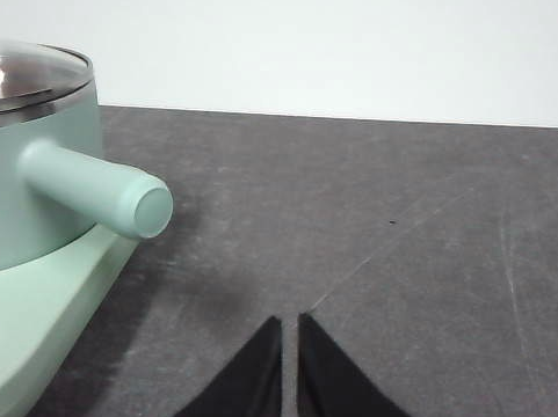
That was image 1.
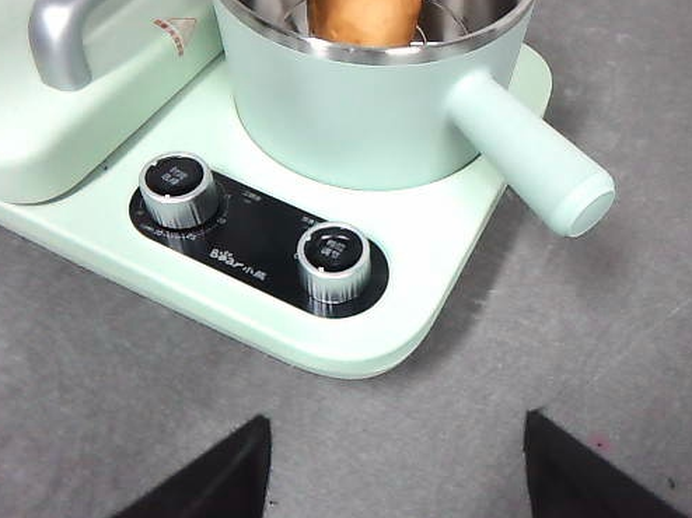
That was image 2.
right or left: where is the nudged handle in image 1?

left

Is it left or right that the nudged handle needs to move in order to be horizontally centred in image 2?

left

